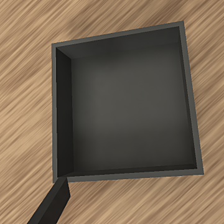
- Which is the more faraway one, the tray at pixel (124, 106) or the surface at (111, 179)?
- the tray at pixel (124, 106)
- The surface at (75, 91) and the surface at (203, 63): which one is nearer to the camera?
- the surface at (203, 63)
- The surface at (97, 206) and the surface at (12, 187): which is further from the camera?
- the surface at (12, 187)
